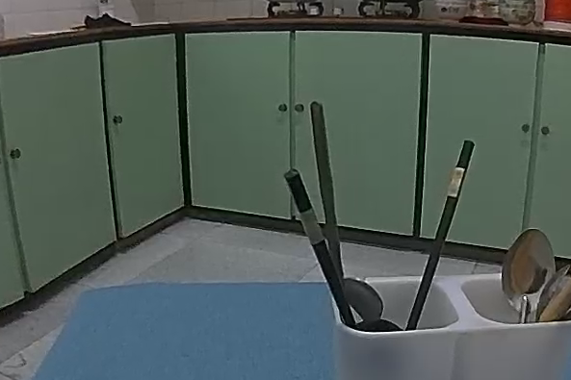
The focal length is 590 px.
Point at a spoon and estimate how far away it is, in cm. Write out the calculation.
Location: (529, 264)
Edges: (510, 304), (544, 233)
Size in the image = sqrt((544 - 510)^2 + (304 - 233)^2) = 79 px
Physical size: about 5.2 cm
Distance from the camera = focal length * physical size / size in the image = 590 * 5.2 / 79 = 38.8 cm
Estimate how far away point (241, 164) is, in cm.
218.9
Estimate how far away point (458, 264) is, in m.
1.925
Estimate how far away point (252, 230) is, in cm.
223.3
